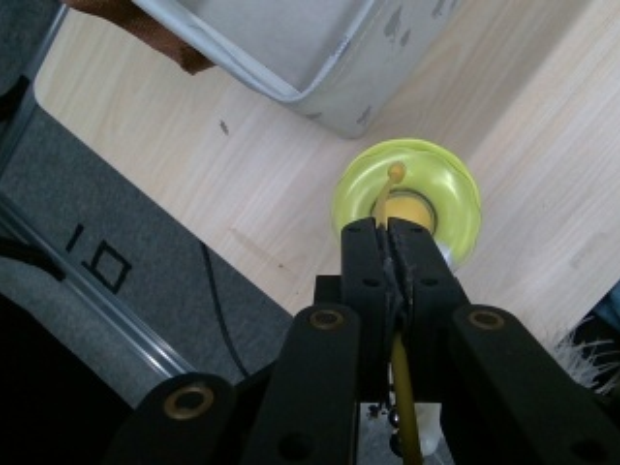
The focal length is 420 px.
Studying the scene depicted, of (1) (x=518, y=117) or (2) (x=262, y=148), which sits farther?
(2) (x=262, y=148)

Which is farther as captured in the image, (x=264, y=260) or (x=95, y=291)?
(x=95, y=291)

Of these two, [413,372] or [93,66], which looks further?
[93,66]

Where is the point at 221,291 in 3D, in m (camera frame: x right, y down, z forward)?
(-0.238, 0.163, 1.180)

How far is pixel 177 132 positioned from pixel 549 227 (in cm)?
37.7

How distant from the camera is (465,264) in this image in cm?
38.1

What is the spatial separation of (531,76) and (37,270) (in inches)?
57.39

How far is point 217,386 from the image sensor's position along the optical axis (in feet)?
0.20

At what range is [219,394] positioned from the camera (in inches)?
2.37

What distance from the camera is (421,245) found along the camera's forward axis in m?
0.11

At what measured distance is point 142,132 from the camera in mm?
465

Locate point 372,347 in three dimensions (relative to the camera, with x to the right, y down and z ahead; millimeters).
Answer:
(13, 24, 86)

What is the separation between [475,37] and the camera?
14.03 inches

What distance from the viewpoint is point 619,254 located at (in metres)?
0.34

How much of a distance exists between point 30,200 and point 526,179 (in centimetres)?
142.3

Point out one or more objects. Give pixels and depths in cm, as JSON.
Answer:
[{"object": "thin yellow wand", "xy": [400, 374], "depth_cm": 8.1}]

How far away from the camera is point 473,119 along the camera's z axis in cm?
36.5

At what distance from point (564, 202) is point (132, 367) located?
1.28m
